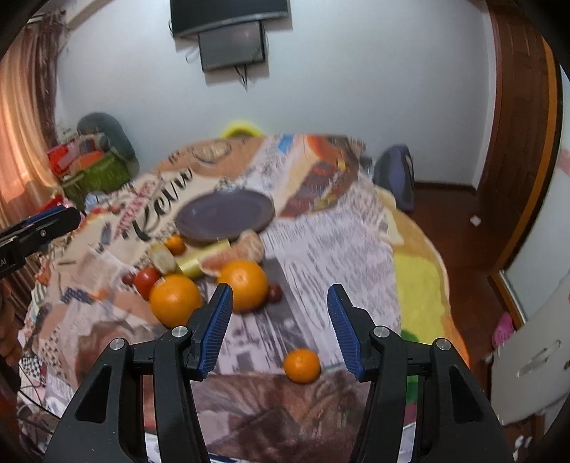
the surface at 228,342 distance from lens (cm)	23
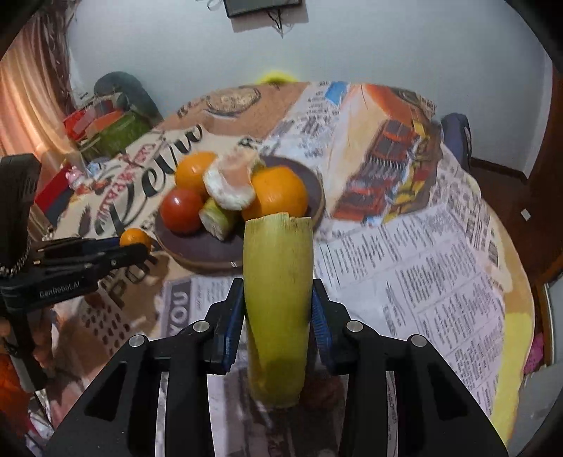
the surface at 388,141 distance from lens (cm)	28
